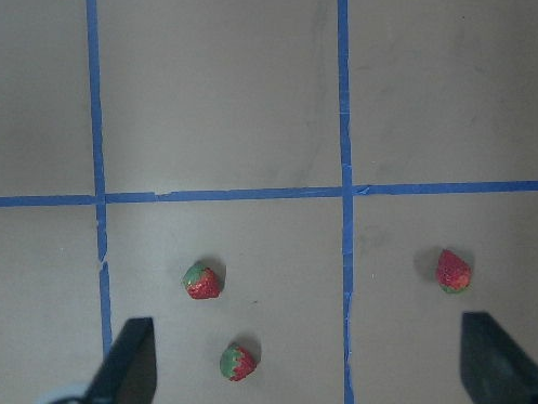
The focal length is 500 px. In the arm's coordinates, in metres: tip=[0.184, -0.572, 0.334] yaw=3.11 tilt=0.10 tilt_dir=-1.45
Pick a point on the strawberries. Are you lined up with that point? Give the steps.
Strawberries: pixel (202, 282)
Going straight down, the gripper lands at: (288, 203)
Error right in the picture ≈ -0.082 m
Error up in the picture ≈ -0.070 m
Picture right, in the arm's axes = (cos(yaw), sin(yaw)) = (cos(3.11), sin(3.11)) = (-1.000, 0.032)
Picture up, in the arm's axes = (-sin(yaw), cos(yaw)) = (-0.032, -1.000)
Move = error right * picture right + error up * picture up = -0.082 * (-1.000, 0.032) + (-0.070) * (-0.032, -1.000) = (0.084, 0.067) m
Target = tip + move = (0.184, -0.572) + (0.084, 0.067) = (0.268, -0.505) m
Length of the move = sqrt(0.084^2 + 0.067^2) = 0.107 m
Lined up (within 0.02 m)? 0.107 >= 0.02, so no
